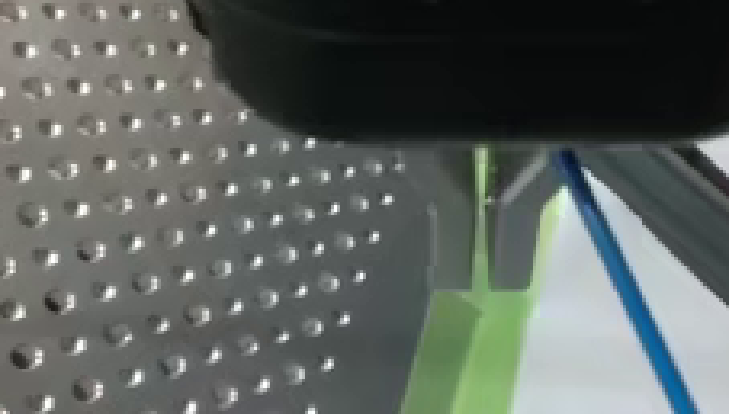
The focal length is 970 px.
What's the 3D distance the spot at pixel (191, 210) to the spot at pixel (24, 309)? Measure in cm. around 6.8 cm
In terms of distance to the camera, which is greater: the spot at pixel (24, 309) or the spot at pixel (332, 210)? the spot at pixel (332, 210)
What distance separates the spot at pixel (415, 361) from the camera? Measure in cm. around 37.1 cm
Range to the spot at pixel (191, 210)? Measure in cm. around 34.0 cm
how far between the spot at pixel (370, 380) and the spot at pixel (332, 210)
Measure in cm. around 6.8 cm
The spot at pixel (348, 389) — depth? Measure in cm. around 34.9 cm
